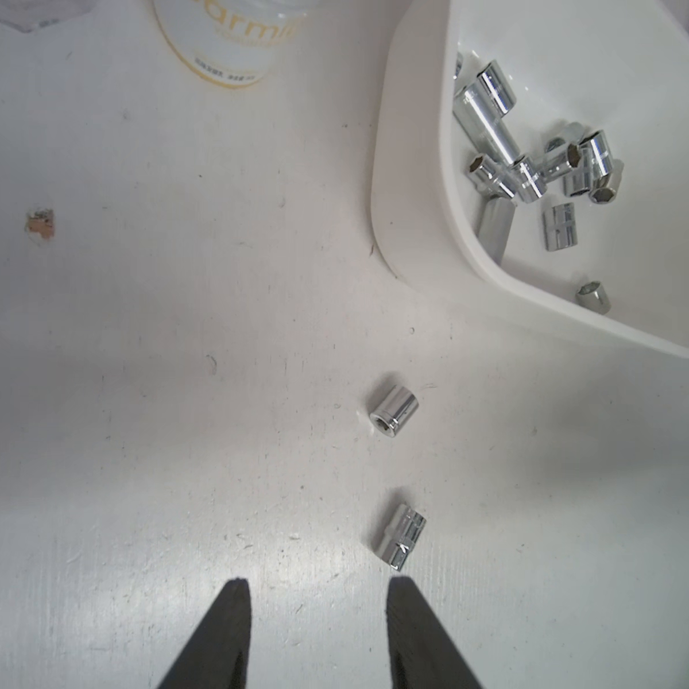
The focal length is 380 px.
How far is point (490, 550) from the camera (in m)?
0.251
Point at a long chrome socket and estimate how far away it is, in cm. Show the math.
Pixel: (476, 111)
Edge pixels: (461, 90), (509, 164)
Span in pixels = √((509 - 461)² + (164 - 90)²) = 88 px
Physical span ≈ 5.3 cm
Depth = focal length · physical span / span in pixels = 380 · 5.3 / 88 = 22.9 cm
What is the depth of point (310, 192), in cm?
19.3
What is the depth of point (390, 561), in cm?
20.2
